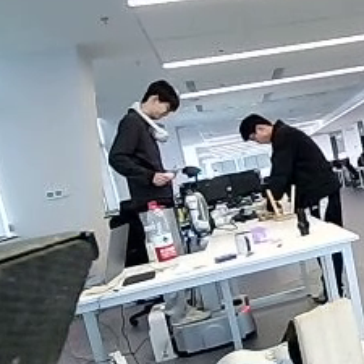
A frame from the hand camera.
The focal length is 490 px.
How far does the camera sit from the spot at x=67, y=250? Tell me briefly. I'd say 93 millimetres.
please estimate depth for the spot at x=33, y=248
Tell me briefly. About 84 millimetres.
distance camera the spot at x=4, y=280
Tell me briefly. The spot at x=4, y=280 sits about 77 millimetres away.
